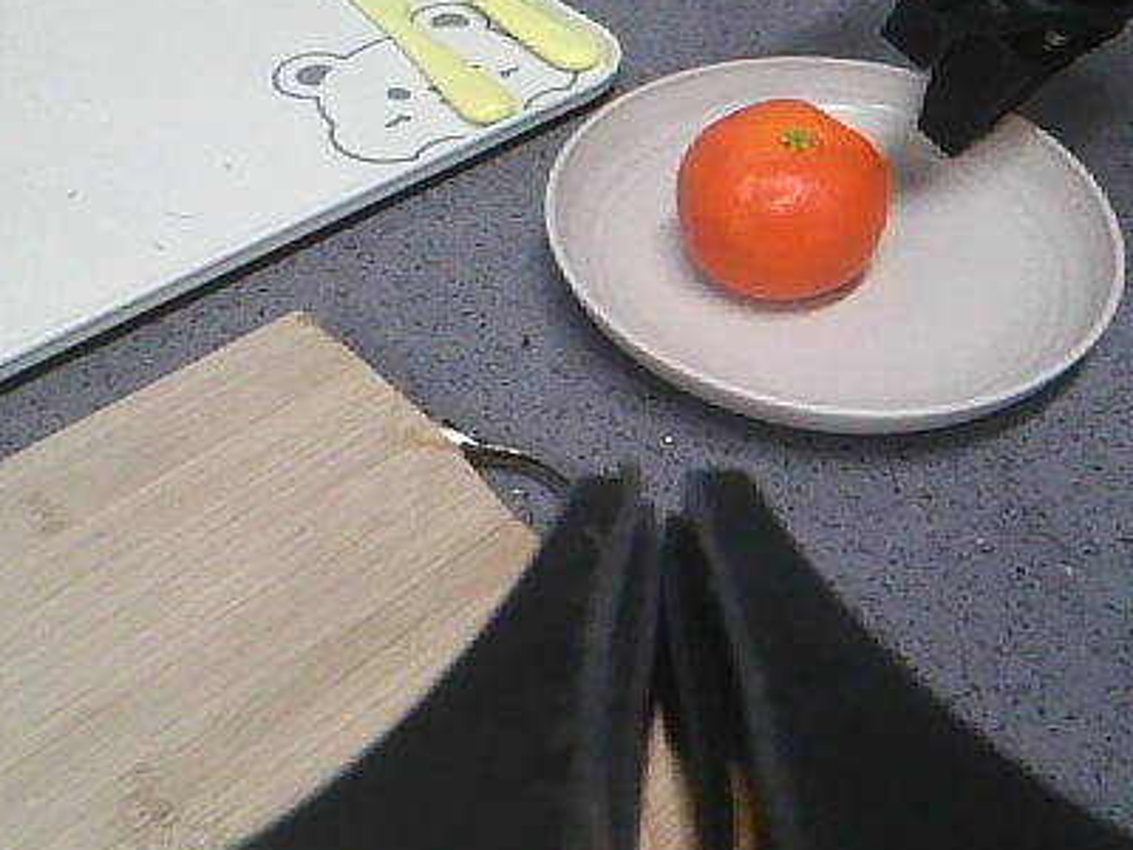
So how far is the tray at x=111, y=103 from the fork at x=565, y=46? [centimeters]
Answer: 18.3 cm.
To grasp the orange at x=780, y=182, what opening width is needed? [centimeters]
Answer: 6.9 cm.
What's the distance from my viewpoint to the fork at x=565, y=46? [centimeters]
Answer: 59.2 cm.
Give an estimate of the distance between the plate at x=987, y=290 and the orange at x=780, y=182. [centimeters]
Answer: 9.3 cm.
